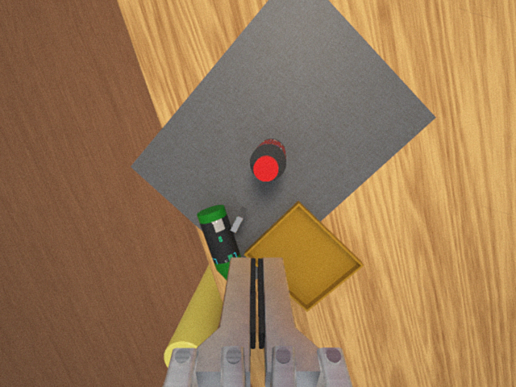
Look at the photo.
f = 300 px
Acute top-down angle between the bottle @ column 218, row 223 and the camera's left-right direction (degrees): 74
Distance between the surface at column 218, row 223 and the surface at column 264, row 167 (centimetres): 18
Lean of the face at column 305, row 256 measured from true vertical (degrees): 90
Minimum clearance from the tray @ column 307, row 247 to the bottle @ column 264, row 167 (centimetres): 7
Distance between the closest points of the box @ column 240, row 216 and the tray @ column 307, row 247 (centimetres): 5
